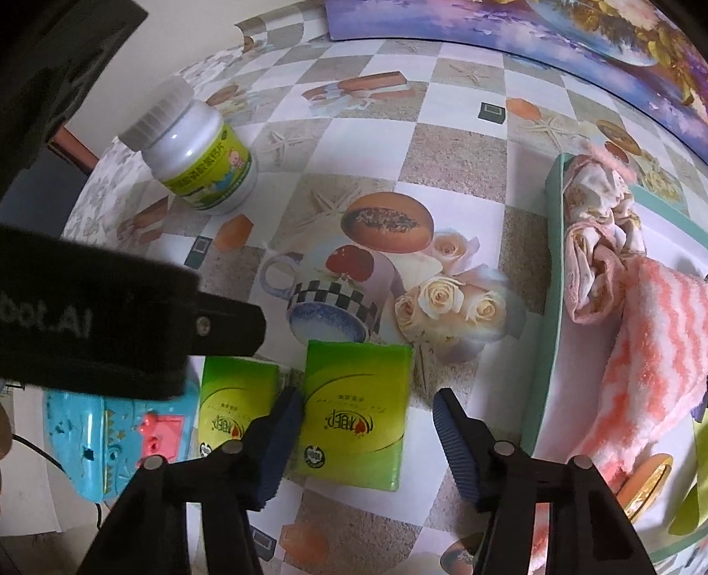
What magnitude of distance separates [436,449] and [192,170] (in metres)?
0.203

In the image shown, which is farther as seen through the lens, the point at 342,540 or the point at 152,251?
the point at 152,251

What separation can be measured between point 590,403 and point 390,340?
11.5 cm

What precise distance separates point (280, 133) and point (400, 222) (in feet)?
0.452

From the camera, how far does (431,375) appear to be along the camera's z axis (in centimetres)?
12.8

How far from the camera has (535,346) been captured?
0.392 feet

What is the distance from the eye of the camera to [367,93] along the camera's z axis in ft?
0.666

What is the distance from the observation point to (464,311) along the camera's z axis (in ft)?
0.438

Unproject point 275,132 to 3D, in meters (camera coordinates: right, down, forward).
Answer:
(-0.067, -0.133, 0.210)

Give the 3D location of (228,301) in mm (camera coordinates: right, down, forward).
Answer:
(-40, 4, 83)

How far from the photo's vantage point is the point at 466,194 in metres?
0.154

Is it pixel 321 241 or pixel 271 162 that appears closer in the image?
pixel 321 241

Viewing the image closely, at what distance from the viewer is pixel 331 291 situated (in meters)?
0.152

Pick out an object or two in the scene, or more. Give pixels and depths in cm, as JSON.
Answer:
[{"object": "teal tray", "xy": [543, 362], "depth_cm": 10.4}]

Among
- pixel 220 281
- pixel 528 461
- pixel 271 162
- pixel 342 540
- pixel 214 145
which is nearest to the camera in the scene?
pixel 528 461

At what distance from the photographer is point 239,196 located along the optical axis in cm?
18.2

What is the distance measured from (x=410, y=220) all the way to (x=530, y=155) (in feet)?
0.343

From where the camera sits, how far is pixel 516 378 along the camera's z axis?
0.117m
